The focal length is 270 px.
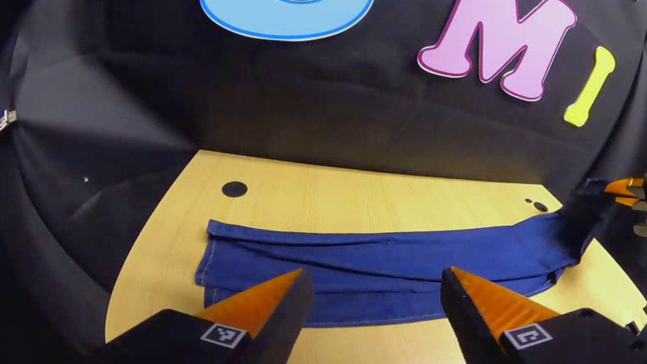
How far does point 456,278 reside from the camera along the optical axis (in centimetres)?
12.8

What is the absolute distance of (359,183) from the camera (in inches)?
23.66

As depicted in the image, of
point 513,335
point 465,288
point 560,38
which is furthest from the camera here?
point 560,38

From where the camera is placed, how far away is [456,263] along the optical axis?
41.9 cm

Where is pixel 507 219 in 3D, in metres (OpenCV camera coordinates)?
(0.451, 0.121, 0.545)

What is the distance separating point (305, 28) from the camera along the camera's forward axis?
0.350m

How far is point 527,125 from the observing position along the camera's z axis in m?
0.497

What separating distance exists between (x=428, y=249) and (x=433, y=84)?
0.351m

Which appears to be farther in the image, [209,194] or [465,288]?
[209,194]

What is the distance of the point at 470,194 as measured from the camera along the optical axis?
0.617 m

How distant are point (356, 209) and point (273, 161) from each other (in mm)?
237

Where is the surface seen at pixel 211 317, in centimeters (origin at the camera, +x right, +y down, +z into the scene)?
(-5.3, 6.8, 9.7)

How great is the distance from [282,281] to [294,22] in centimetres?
39.4

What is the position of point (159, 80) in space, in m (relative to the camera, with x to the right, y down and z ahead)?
(-0.337, -0.206, 0.416)

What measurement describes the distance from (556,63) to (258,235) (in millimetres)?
724

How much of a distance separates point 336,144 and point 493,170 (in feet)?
1.478

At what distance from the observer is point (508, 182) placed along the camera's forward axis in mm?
681

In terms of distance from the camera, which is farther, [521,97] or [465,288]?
[521,97]

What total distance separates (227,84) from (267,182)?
0.239 metres

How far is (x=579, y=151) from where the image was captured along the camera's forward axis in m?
0.555

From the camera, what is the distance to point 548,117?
0.472 metres

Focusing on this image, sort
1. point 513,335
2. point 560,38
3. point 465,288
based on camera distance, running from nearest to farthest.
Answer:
point 513,335, point 465,288, point 560,38

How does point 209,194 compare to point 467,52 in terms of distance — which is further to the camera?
point 209,194
